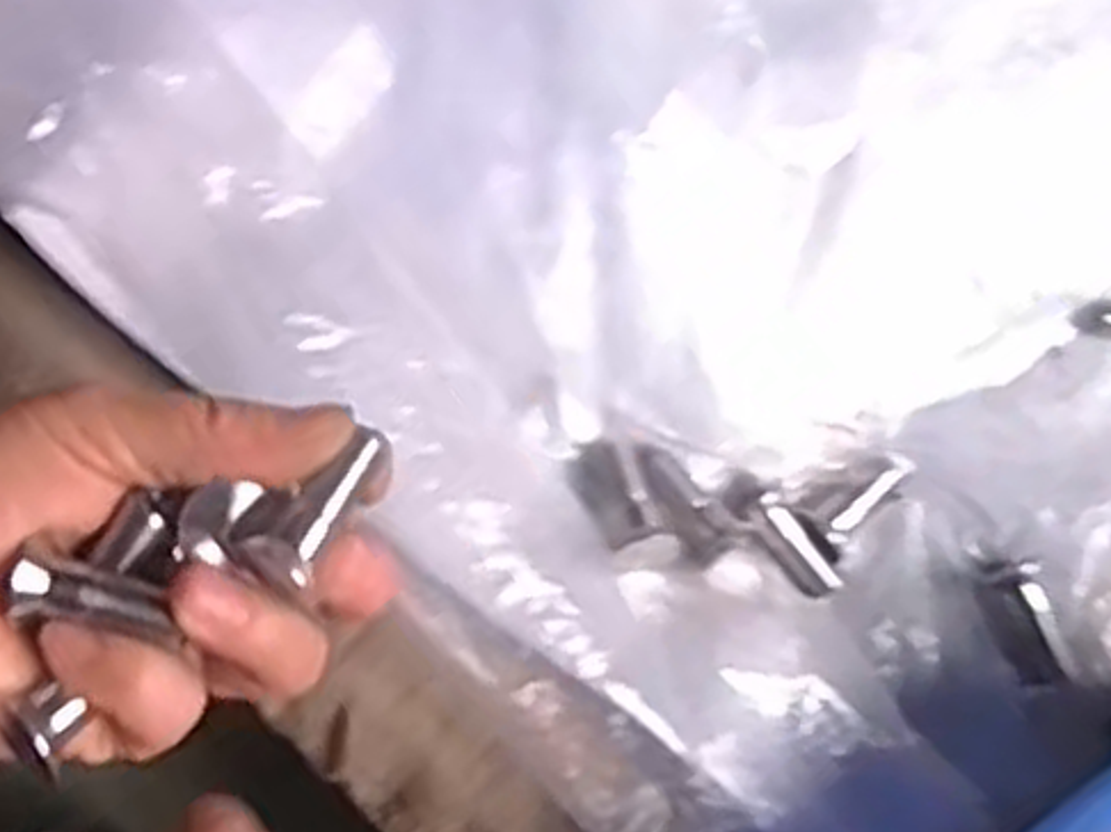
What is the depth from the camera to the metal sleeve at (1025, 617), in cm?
43.3
